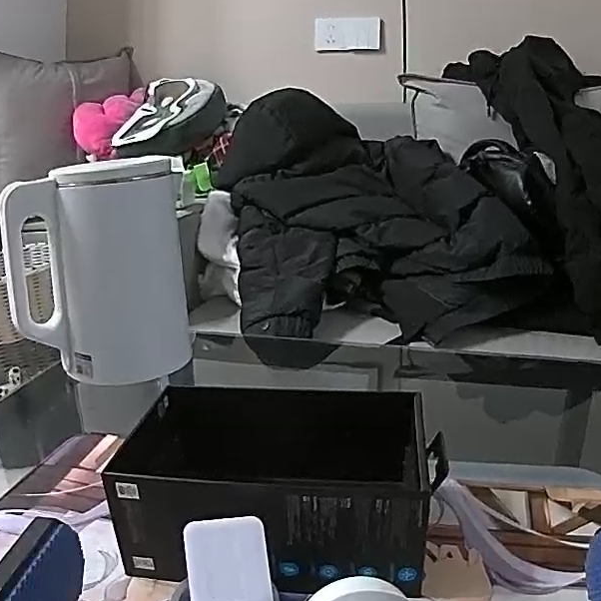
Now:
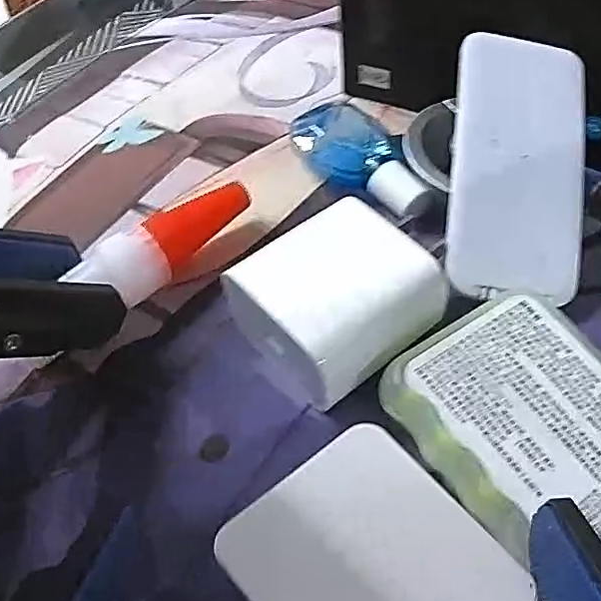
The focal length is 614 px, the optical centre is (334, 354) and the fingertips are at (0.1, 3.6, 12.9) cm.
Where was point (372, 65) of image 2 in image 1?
[140, 555]
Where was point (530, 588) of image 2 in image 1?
out of view
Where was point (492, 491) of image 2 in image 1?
out of view
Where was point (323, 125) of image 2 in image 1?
out of view
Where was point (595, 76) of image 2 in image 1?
[276, 537]
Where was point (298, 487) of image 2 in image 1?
out of view
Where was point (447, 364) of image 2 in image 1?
out of view
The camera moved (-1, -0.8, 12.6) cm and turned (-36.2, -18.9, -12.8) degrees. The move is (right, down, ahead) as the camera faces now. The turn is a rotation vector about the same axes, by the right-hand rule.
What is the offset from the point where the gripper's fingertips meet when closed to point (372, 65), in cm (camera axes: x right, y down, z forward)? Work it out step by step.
Same point in image 1: (140, 555)
Lens distortion: too large to triangulate
Depth ≈ 21.7 cm
Right of the camera ≈ 1.5 cm
Down from the camera ≈ -11.1 cm
Offset = (right, down, depth) - fingertips = (1.5, -11.1, 21.7) - (0.1, 3.6, 12.9) = (1.4, -14.7, 8.8) cm
If I closed now, would that point be between the fingertips? no
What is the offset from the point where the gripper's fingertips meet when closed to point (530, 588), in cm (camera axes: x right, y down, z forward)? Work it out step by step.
Same point in image 1: out of view, so can't triangulate
Depth ≈ 11.0 cm
Right of the camera ≈ 3.8 cm
Down from the camera ≈ 4.6 cm
Offset = (right, down, depth) - fingertips = (3.8, 4.6, 11.0) - (0.1, 3.6, 12.9) = (3.7, 1.0, -1.9) cm
If I closed now, would that point be between the fingertips? maybe
